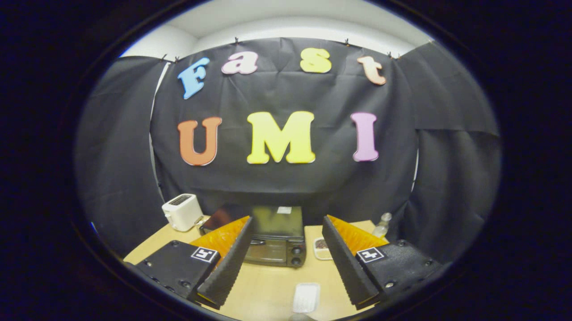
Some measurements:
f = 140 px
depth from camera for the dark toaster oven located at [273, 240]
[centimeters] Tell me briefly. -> Estimated at 33.5 centimetres.
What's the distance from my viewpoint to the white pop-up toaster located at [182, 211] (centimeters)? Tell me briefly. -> Maybe 50.0 centimetres.
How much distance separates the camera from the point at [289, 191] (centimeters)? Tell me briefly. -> 73.8 centimetres from the camera.
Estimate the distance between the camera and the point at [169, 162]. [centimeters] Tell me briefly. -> Close to 68.4 centimetres.
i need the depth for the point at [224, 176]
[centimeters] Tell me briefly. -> Somewhere near 72.8 centimetres.
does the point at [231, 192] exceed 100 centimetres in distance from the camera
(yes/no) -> No
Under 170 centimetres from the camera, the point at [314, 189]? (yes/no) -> Yes
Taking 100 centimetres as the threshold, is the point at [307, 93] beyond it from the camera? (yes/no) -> No
